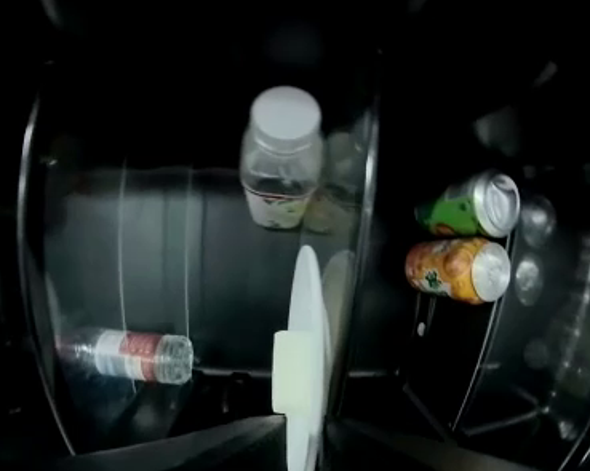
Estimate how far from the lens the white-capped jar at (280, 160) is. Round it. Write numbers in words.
Sixteen centimetres
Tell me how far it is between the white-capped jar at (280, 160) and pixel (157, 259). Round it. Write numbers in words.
Twenty-four centimetres
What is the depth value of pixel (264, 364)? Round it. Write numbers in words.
Thirty centimetres
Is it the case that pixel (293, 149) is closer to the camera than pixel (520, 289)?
Yep
